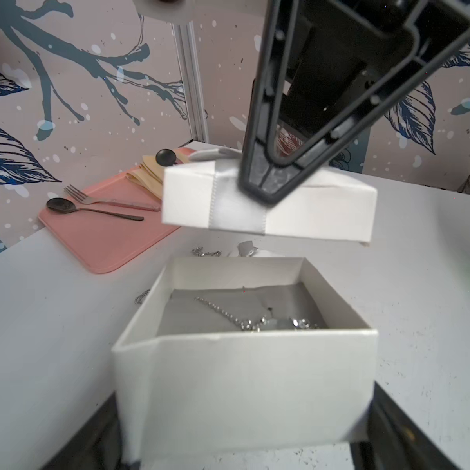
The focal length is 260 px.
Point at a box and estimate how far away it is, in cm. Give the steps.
Position in the image: (241, 390)
Edges: (114, 364), (377, 338)
Span in the image = sqrt((377 - 114)^2 + (364 - 338)^2) = 264 px
Actual span ≈ 7.0 cm
Distance = focal length * actual span / span in the image = 260 * 7.0 / 264 = 6.9 cm
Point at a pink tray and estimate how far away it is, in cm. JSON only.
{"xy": [105, 240], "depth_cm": 46.1}
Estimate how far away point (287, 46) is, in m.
0.083
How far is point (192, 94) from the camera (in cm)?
79.4
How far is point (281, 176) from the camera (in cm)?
9.0
